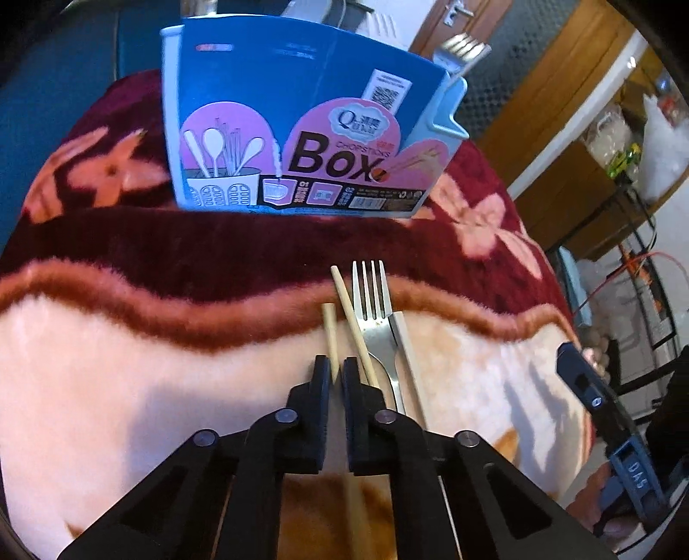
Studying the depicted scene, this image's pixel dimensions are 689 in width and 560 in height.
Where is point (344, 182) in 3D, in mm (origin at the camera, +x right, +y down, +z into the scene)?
(4, -67, 148)

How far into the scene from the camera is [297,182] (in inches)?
5.54

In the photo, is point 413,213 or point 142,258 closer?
point 142,258

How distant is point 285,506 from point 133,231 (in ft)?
0.536

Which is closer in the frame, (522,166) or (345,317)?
(345,317)

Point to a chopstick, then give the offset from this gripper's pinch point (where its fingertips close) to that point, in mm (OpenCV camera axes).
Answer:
(330, 330), offset (-4, -17, 2)

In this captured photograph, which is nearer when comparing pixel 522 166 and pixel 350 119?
pixel 350 119

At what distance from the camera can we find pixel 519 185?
1139 mm

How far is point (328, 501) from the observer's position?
0.095m

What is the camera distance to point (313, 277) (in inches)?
5.63

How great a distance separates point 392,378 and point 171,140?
0.172 metres

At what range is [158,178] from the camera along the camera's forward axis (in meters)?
0.151

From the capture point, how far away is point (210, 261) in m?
0.127

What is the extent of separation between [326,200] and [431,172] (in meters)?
0.077

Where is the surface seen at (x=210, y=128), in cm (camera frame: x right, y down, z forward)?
(-6.1, -7.9, 9.7)

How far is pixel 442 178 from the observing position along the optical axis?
251 millimetres

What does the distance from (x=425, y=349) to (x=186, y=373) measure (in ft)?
0.417

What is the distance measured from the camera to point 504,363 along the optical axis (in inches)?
6.43

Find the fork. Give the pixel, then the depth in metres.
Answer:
(374, 312), 0.145 metres
